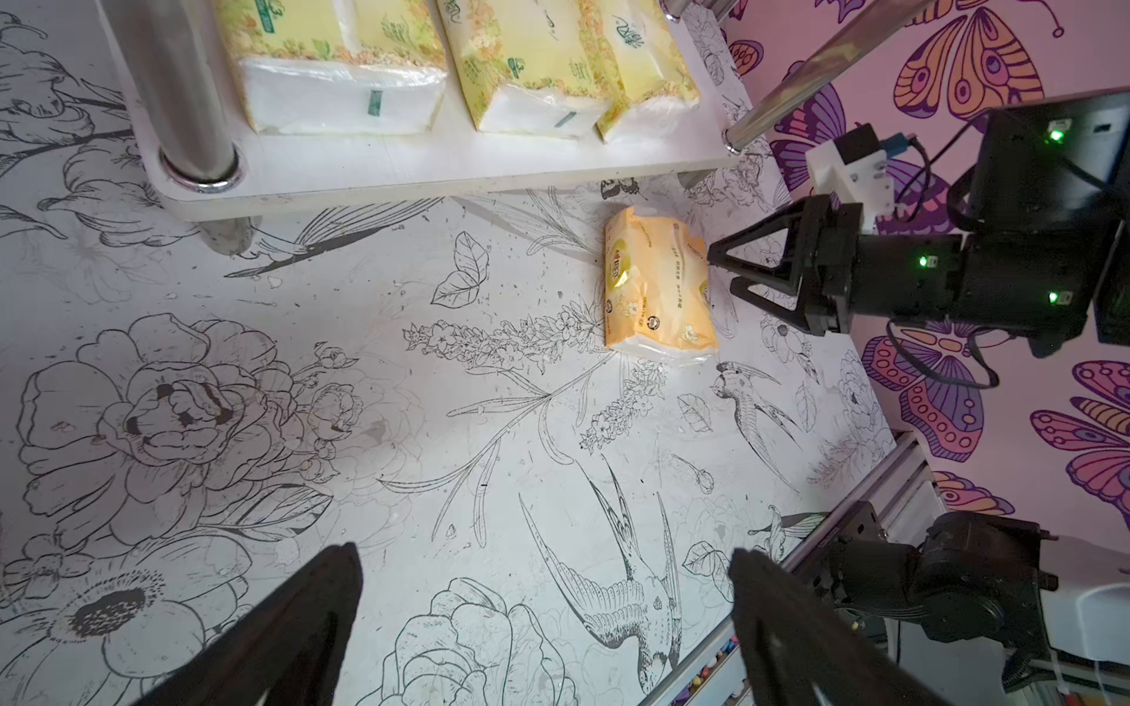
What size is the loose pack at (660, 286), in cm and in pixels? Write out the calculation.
Actual size ≈ 12.8 cm
Edge pixels: (660, 216), (660, 359)
Apparent size = 359 - 216 = 143 px
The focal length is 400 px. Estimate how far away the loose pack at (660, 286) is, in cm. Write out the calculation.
Distance = focal length × actual size / apparent size = 400 × 12.8 / 143 = 35.8 cm
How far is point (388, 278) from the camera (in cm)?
27.4
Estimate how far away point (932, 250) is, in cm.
26.3
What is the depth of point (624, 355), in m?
0.358
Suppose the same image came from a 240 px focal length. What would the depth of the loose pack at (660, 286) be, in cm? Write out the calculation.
Distance = focal length × actual size / apparent size = 240 × 12.8 / 143 = 21.5 cm
